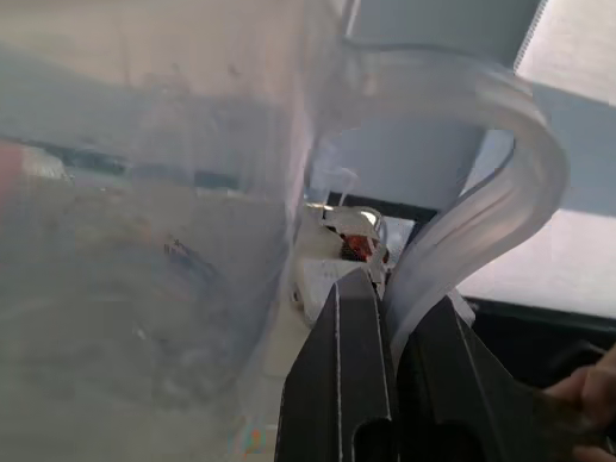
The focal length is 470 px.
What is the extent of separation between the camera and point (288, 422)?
0.203 ft

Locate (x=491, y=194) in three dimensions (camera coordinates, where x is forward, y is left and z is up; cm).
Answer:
(7.3, -2.8, 0.6)

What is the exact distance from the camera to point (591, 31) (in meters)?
0.82

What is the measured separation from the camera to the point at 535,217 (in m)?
0.07

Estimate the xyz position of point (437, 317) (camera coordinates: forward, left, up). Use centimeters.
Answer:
(7.1, -2.0, -1.3)

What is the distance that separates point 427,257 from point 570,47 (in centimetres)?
92.5

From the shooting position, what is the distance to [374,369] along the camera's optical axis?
0.06m

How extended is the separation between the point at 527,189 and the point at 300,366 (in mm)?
42

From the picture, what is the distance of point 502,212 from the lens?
0.235 feet

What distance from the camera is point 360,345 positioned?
67 mm

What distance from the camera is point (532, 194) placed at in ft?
0.23

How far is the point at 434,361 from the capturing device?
0.215 feet

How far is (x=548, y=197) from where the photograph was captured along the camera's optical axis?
0.227ft

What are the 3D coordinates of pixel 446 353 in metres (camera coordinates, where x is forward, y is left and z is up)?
(0.067, -0.020, -0.017)
